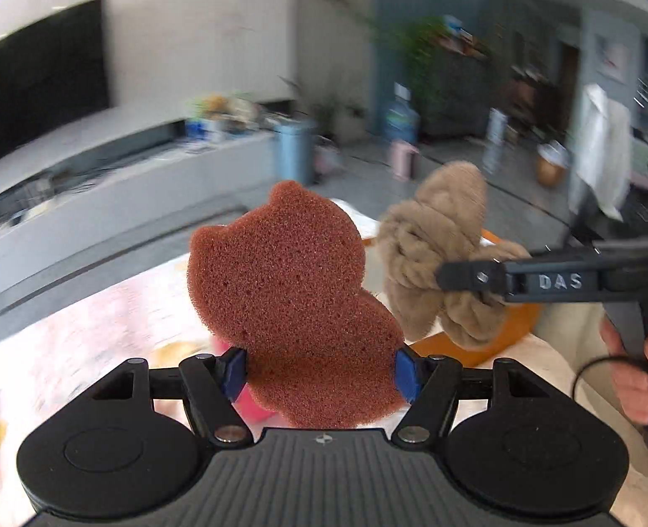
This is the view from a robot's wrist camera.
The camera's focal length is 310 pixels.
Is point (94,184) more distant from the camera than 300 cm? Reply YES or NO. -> NO
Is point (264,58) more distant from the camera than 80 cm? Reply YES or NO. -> YES
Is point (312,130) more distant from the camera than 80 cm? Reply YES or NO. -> YES
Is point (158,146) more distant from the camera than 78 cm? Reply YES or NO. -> YES
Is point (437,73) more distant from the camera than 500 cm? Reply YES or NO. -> NO
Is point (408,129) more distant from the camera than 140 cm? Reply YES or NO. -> YES
